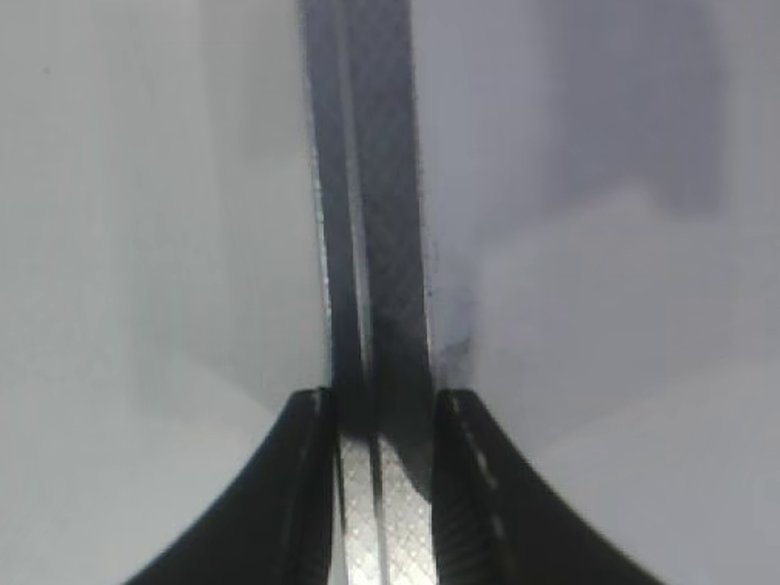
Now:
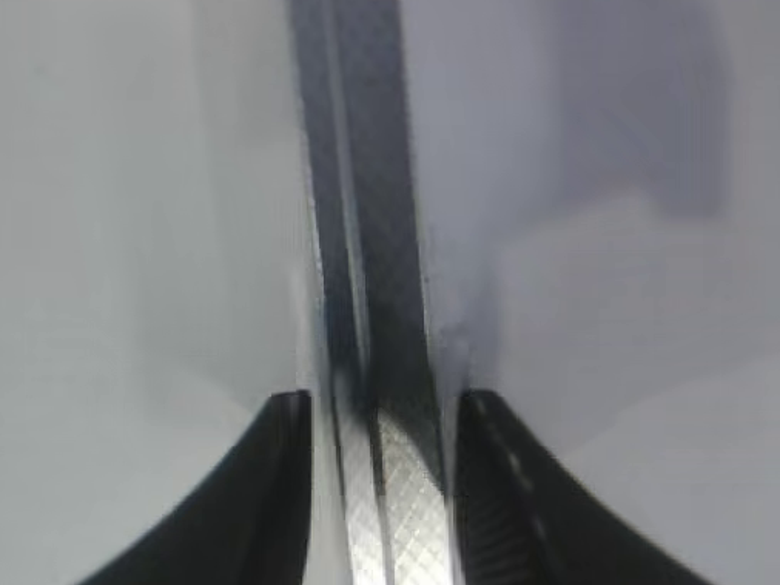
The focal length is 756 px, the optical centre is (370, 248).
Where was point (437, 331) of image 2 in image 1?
[439, 347]
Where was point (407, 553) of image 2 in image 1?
[404, 576]
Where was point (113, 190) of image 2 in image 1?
[109, 200]
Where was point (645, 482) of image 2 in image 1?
[645, 499]
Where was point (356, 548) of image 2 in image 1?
[354, 569]
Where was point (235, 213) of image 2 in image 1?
[232, 225]
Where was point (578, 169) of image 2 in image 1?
[581, 182]
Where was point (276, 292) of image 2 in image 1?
[274, 305]
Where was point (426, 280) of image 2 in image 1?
[426, 293]
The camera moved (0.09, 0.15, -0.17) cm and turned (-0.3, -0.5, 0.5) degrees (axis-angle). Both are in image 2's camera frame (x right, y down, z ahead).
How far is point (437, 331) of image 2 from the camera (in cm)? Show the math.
Match in image 1: (439, 347)
Lens distortion: small
Corrected for the turn = (439, 347) rotated by (0.3, 0.5, -0.5) degrees = (446, 342)
Shift in y = 342 - 331 = 11 px
Pixels from centre = 342 - 248 = 94 px
Depth = (focal length × move down - pixels from centre × move ahead) / shift = (756 × 0.15 - 94 × (-0.17)) / 11 = (113.4 - (-15.98)) / 11 = 129.38 / 11 = 11.8 cm
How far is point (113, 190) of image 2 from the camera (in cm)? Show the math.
Match in image 1: (109, 200)
Lens distortion: small
Corrected for the turn = (109, 200) rotated by (0.3, 0.5, -0.5) degrees = (116, 198)
Shift in y = 198 - 190 = 8 px, too small to triangulate
Depth ≈ 11.8 cm
